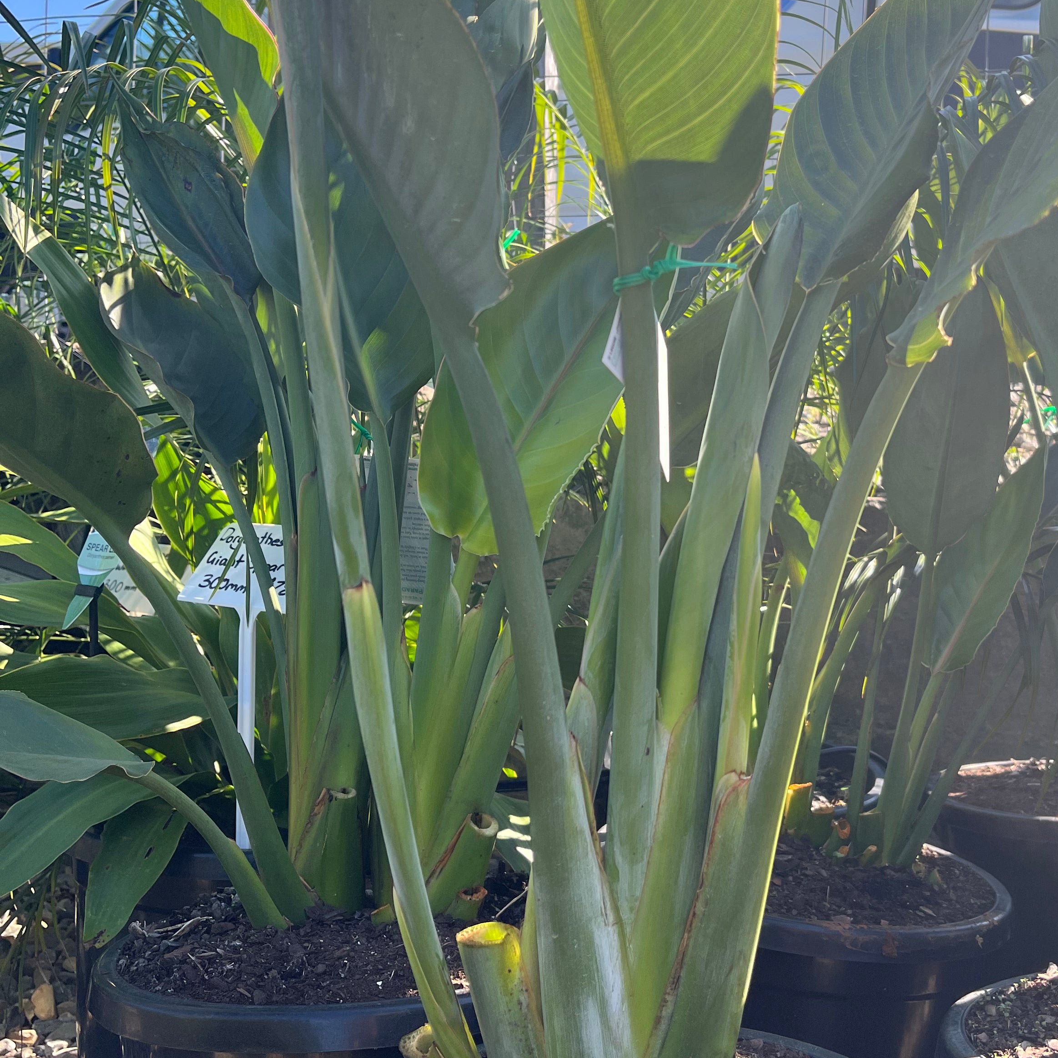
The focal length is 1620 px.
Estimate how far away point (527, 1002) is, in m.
0.877
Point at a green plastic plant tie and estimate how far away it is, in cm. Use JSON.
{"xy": [664, 268], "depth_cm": 80.2}
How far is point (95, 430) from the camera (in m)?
1.108
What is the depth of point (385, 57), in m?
0.756
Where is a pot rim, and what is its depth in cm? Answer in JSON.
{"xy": [243, 1020], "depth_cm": 102.4}
